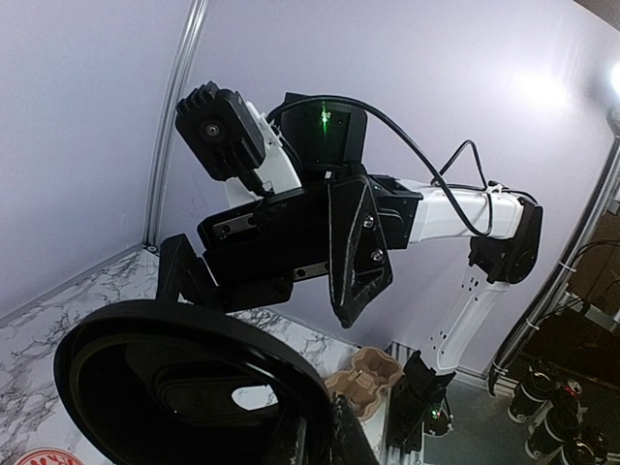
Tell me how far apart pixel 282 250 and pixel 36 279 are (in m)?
0.632

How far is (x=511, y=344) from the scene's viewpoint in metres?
0.693

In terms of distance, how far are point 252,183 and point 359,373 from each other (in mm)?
507

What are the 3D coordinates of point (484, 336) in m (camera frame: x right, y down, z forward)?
(0.422, 0.244, 0.721)

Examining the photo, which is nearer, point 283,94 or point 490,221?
point 490,221

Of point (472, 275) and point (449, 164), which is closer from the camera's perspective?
point (472, 275)

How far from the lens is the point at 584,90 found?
489mm

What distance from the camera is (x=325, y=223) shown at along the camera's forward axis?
0.199m

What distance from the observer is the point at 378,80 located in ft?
2.021

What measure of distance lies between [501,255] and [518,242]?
3.6 cm

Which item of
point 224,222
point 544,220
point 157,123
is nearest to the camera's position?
point 224,222

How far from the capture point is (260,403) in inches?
20.01

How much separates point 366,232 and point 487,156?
56.1 cm

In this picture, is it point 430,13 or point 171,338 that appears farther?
point 430,13

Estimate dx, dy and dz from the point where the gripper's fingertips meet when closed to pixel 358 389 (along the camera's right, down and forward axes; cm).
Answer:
(7.8, 22.8, 47.0)

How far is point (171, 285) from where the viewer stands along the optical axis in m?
0.175

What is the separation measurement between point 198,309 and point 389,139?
64.3cm

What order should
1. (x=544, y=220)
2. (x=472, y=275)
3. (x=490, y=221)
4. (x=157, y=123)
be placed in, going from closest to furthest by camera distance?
(x=490, y=221) < (x=472, y=275) < (x=544, y=220) < (x=157, y=123)

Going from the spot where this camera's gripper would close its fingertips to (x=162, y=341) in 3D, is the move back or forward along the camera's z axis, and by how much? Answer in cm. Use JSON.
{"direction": "back", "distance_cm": 2.7}

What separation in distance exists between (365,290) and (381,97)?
572mm

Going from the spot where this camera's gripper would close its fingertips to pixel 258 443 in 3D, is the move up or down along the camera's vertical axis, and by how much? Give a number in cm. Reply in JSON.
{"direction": "down", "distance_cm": 2.2}

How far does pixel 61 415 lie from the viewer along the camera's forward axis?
335 millimetres

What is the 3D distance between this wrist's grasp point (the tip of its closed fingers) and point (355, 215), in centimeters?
9.5

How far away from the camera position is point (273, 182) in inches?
8.24

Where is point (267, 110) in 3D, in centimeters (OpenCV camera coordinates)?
(-10.9, -28.9, 69.6)

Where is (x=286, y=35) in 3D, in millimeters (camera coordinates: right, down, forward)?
(-67, -453, 630)

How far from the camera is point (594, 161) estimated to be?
0.528 meters
